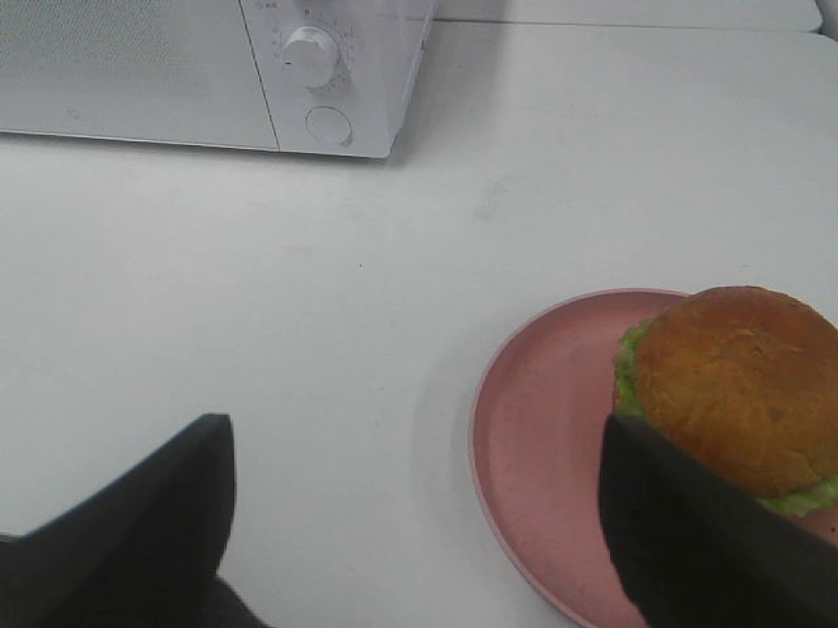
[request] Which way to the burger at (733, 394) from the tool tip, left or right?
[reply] Hmm, right.
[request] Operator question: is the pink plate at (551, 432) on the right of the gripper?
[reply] Yes.
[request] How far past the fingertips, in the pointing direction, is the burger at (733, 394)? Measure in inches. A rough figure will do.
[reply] Something like 5 in.
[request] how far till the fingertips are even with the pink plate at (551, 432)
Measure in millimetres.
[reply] About 217 mm, forward only.
